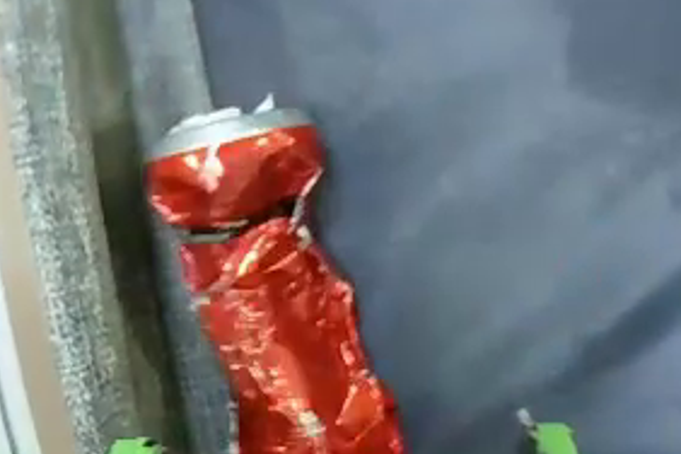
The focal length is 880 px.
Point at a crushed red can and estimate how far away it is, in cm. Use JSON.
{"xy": [233, 175], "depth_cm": 22.7}
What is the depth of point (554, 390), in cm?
27.5
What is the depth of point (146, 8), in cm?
27.4
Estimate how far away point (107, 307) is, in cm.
23.0
